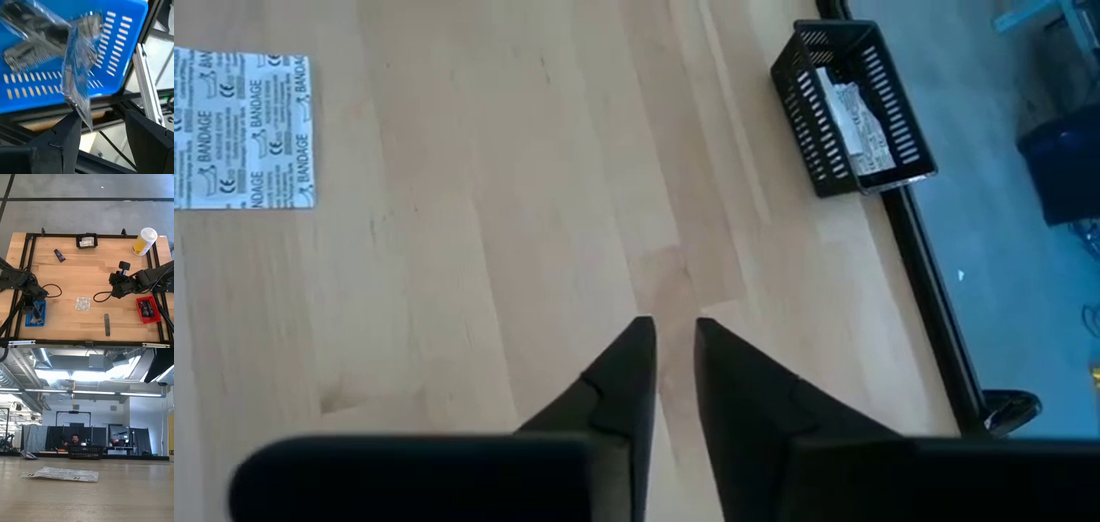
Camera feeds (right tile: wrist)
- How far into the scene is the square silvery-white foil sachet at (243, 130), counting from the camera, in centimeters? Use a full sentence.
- The camera sees the square silvery-white foil sachet at (243, 130) at a depth of 25.1 centimetres.
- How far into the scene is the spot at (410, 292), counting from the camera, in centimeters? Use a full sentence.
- The camera sees the spot at (410, 292) at a depth of 26.7 centimetres.
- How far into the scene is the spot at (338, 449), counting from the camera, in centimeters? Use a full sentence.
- The camera sees the spot at (338, 449) at a depth of 3.4 centimetres.
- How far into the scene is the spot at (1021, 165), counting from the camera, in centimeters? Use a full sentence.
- The camera sees the spot at (1021, 165) at a depth of 227.4 centimetres.
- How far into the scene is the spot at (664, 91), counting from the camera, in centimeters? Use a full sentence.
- The camera sees the spot at (664, 91) at a depth of 38.0 centimetres.
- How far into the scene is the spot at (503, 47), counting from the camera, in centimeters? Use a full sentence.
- The camera sees the spot at (503, 47) at a depth of 32.9 centimetres.
